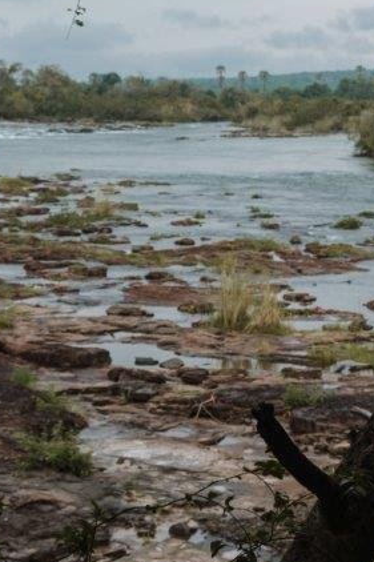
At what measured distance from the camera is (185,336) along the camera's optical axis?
14.5 metres

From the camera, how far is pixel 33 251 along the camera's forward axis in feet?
75.8

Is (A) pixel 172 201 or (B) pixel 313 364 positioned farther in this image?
(A) pixel 172 201

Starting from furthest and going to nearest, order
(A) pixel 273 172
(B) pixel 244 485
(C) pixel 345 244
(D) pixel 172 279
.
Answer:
(A) pixel 273 172 → (C) pixel 345 244 → (D) pixel 172 279 → (B) pixel 244 485

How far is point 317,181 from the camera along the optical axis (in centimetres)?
4076

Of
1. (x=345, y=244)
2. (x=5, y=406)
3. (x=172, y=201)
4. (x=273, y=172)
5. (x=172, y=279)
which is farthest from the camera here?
(x=273, y=172)

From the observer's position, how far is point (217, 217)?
2954 cm

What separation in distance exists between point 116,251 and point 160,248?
121cm

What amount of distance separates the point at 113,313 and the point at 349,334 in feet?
12.8

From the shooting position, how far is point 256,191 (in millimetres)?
37557

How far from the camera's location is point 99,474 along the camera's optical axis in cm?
855

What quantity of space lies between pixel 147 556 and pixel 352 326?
8526 mm

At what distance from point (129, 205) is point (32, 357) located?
1958 centimetres

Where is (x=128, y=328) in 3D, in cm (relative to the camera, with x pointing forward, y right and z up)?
(1506, -86, -69)

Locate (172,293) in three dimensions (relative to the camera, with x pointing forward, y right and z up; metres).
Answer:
(18.02, -0.25, -0.21)

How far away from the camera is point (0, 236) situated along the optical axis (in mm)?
25390

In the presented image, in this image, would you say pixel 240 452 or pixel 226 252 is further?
pixel 226 252

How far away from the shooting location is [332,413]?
10.3 meters

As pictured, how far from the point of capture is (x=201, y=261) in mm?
21563

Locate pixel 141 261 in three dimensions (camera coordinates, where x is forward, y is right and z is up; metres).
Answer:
(21.72, -0.96, 0.44)

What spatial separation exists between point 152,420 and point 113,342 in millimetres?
3883

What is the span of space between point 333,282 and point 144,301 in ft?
13.9
